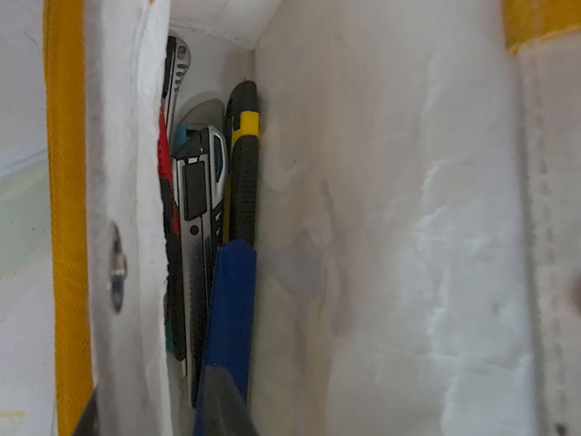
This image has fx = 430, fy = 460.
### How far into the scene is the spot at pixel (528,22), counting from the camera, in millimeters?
About 133 mm

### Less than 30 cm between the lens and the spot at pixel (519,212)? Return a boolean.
True

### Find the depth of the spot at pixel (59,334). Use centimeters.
About 8.5 cm

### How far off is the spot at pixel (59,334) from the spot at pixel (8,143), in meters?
About 0.211 m

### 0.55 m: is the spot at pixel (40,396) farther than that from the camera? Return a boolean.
False

